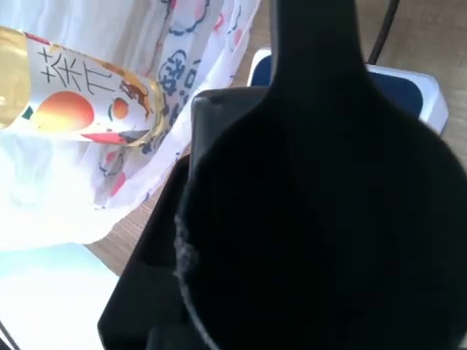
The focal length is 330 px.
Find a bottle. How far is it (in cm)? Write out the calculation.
Pixel: (29, 86)
Endpoints: (21, 132), (38, 37)
Size in the image = sqrt((38 - 21)^2 + (132 - 37)^2) = 97 px
True size: about 6.6 cm
Depth = focal length * true size / size in the image = 330 * 6.6 / 97 = 22.5 cm
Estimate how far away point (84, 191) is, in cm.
34.6
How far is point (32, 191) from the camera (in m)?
0.315
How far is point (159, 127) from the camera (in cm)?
31.3
